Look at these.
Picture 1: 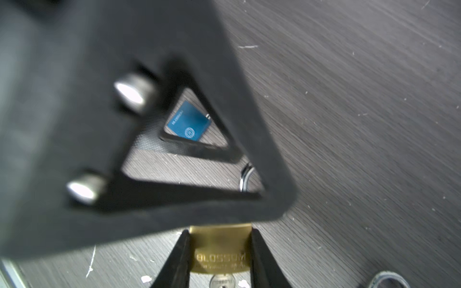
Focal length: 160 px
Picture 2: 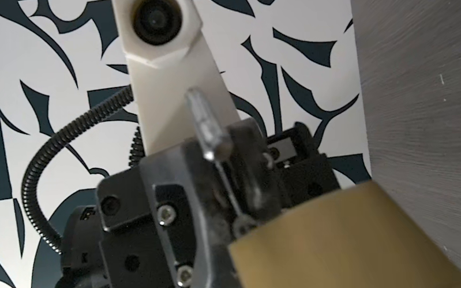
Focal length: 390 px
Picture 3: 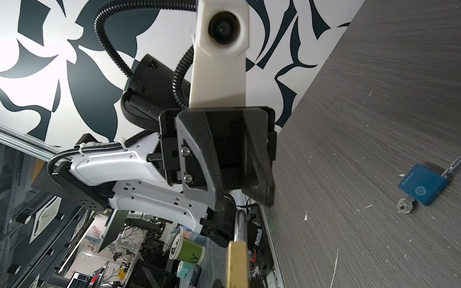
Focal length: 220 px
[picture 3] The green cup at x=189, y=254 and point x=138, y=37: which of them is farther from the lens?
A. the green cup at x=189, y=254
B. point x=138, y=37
A. the green cup at x=189, y=254
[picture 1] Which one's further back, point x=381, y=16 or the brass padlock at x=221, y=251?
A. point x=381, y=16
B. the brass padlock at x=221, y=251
A. point x=381, y=16
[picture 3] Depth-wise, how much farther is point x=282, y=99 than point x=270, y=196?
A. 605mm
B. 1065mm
A. 605mm
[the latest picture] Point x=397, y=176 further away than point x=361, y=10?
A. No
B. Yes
A. No
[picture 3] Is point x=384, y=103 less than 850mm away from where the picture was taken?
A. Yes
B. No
A. Yes
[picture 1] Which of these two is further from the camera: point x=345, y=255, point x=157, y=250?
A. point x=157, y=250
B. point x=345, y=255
A. point x=157, y=250
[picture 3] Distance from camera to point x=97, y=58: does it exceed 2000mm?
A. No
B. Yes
A. No
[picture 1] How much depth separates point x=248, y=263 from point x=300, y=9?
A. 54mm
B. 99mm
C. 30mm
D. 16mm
B. 99mm
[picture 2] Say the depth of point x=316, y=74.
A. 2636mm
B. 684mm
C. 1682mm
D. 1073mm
B. 684mm
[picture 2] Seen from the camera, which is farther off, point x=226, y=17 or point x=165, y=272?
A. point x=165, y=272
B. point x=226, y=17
B. point x=226, y=17
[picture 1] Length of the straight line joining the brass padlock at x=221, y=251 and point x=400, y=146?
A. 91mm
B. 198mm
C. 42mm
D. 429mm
B. 198mm
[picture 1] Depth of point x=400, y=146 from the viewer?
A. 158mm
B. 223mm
A. 158mm
